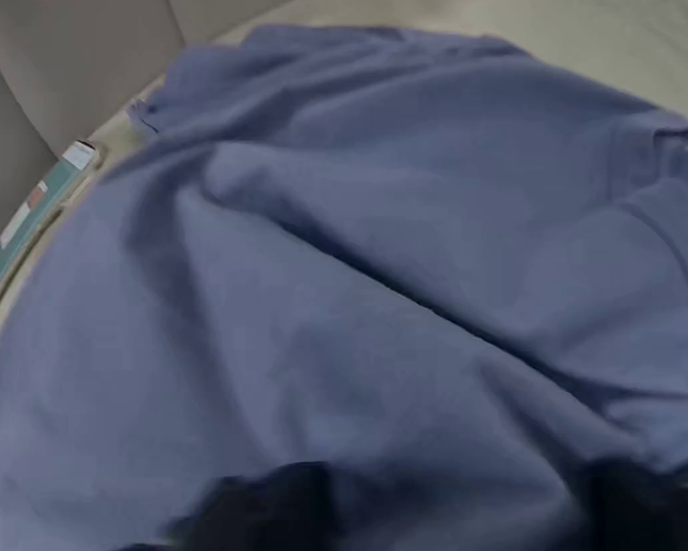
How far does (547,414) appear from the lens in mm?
110

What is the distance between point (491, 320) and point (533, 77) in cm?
15.4

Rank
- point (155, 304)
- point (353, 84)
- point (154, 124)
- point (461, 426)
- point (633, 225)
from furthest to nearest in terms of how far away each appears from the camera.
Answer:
point (154, 124), point (353, 84), point (155, 304), point (633, 225), point (461, 426)

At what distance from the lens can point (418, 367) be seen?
12.2 cm

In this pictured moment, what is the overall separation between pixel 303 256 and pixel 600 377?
128mm

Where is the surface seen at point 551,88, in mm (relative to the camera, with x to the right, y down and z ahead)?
(113, -114, 183)

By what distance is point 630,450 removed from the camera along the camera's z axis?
95mm

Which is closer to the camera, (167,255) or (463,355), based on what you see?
(463,355)

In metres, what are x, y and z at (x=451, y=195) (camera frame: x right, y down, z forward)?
(0.048, -0.037, 0.168)

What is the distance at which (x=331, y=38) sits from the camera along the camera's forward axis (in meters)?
0.308

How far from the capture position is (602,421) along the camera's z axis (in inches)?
4.10

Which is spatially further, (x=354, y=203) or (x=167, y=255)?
(x=167, y=255)

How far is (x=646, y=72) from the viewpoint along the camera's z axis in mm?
167

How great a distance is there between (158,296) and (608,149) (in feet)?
0.799

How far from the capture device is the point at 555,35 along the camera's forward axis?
20.7cm

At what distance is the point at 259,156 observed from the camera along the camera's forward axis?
20.0cm

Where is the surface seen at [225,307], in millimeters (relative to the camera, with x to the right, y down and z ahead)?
(-54, 13, 169)

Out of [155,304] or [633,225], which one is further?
[155,304]

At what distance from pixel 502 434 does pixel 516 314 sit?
0.049 m

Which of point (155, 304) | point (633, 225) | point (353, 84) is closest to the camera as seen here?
point (633, 225)

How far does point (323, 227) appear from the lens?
175 millimetres

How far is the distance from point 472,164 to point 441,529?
0.163 metres

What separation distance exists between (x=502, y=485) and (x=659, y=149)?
0.631ft
